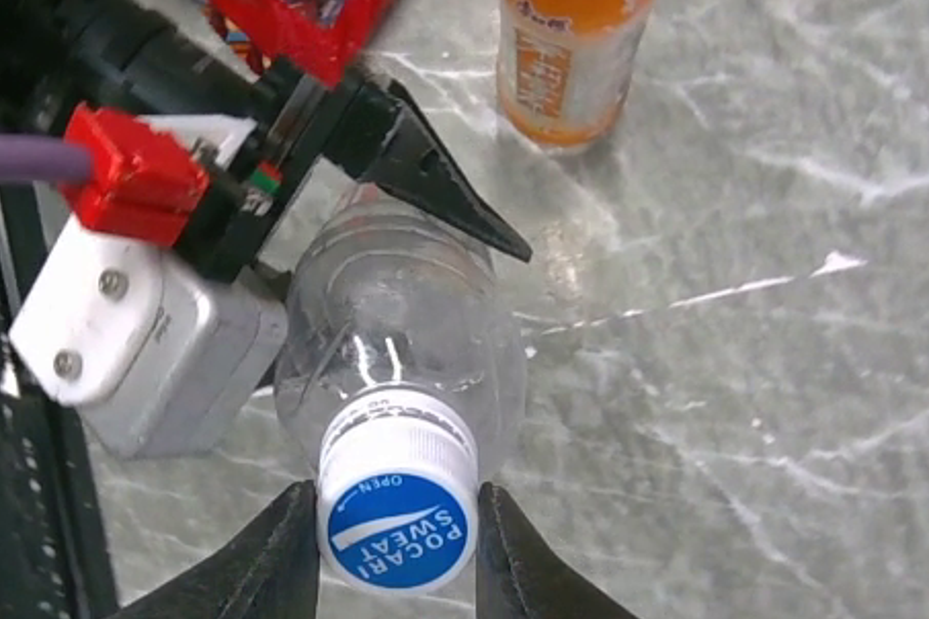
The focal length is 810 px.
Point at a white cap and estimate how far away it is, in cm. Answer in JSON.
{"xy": [398, 460], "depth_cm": 13.1}
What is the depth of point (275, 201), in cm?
19.7
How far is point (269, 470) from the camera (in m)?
0.446
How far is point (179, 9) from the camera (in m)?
0.443
